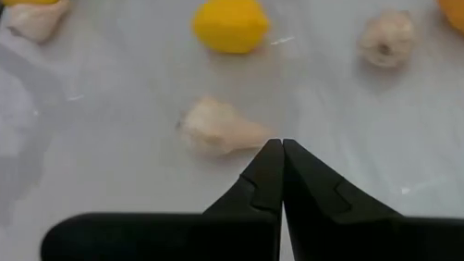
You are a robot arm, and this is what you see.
(1) Would pushing the lemon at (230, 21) to the left, as seen from the camera, move it toward the garlic bulb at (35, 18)?
A. no
B. yes
Solution: B
(2) If tape were laid horizontally from the left edge of the picture, which would it reach using less tape, the garlic bulb or the lemon?
A. the lemon
B. the garlic bulb
Solution: B
